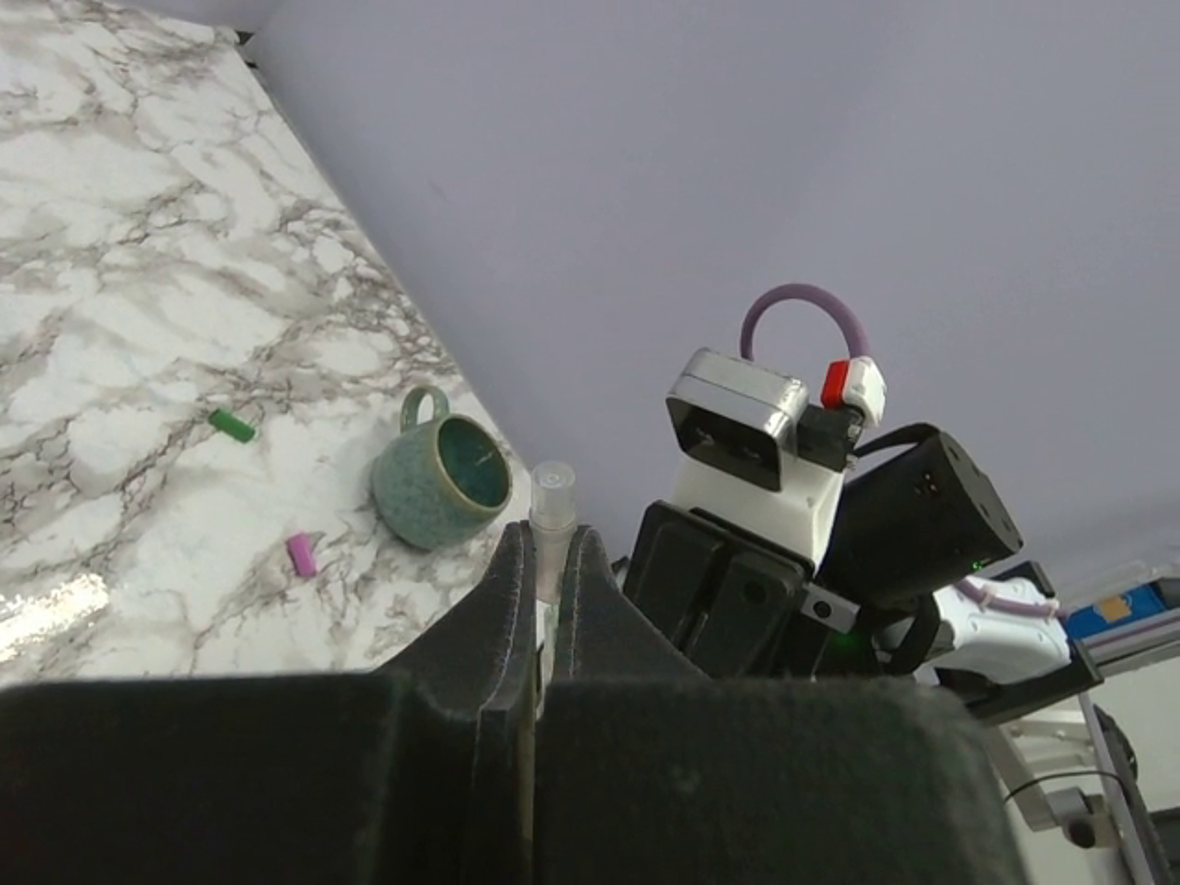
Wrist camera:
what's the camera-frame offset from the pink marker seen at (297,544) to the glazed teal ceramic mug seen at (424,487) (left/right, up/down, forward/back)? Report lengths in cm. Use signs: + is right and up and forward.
(+8.2, +3.9, +4.8)

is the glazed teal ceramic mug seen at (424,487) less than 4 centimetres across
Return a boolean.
False

